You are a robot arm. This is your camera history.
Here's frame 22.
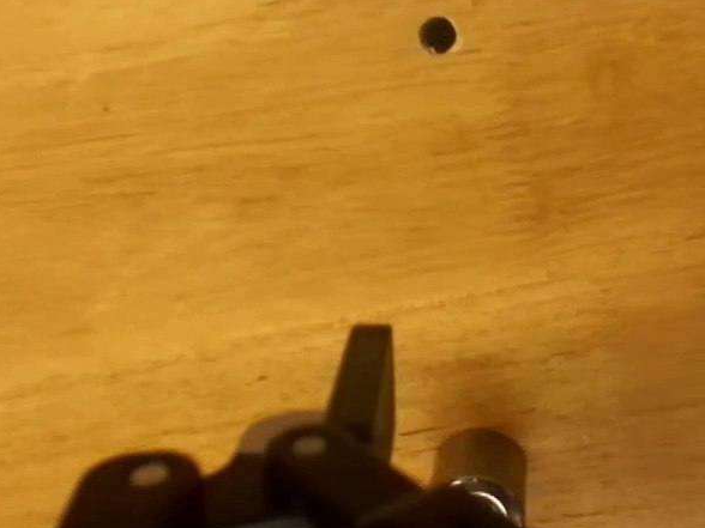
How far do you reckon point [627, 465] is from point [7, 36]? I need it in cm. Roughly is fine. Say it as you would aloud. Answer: Twenty centimetres
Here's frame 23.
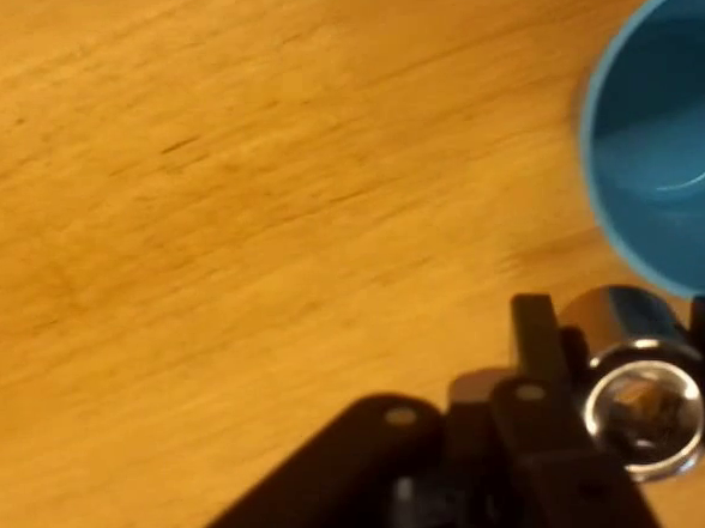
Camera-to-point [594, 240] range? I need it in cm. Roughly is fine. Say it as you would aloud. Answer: Twenty-seven centimetres
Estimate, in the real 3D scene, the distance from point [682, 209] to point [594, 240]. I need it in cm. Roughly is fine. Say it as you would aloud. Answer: Three centimetres
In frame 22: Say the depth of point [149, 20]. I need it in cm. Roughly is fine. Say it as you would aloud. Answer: Twenty-three centimetres
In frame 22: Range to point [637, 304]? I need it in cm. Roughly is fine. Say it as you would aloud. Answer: Twenty-three centimetres
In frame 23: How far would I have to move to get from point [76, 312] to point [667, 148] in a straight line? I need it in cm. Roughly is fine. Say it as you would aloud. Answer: Nineteen centimetres
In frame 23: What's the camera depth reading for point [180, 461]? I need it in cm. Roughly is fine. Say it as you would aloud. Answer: Thirty-one centimetres
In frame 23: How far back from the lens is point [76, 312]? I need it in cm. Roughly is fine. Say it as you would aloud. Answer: Thirty centimetres
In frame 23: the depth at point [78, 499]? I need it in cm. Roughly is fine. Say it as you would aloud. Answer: Thirty-one centimetres
